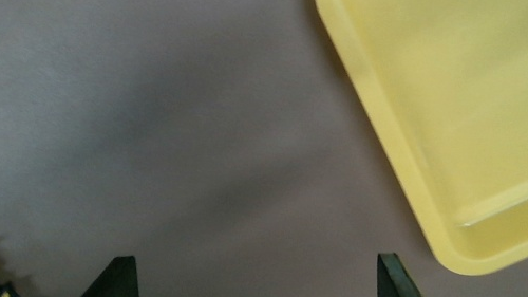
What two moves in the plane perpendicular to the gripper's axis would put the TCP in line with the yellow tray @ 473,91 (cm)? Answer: right: 14.3 cm, up: 6.1 cm
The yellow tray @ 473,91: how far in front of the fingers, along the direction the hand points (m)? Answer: roughly 0.125 m
